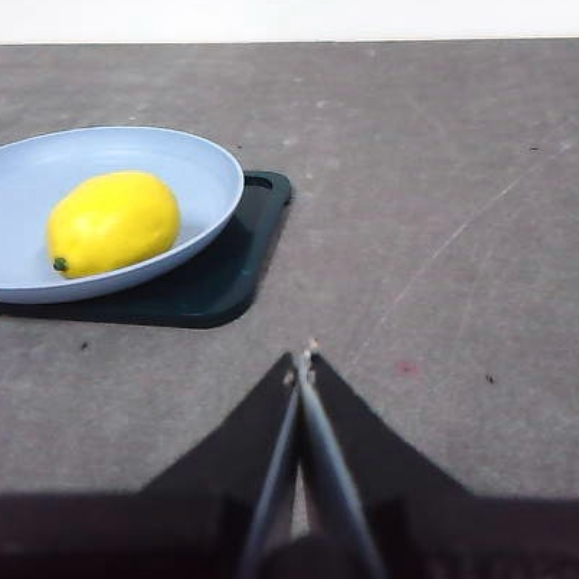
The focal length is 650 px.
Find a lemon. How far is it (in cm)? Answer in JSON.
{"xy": [118, 218], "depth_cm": 32.6}
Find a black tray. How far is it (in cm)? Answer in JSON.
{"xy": [208, 290], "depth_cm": 34.7}
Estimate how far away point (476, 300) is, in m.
0.335
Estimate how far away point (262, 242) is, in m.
0.382
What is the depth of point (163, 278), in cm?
35.8
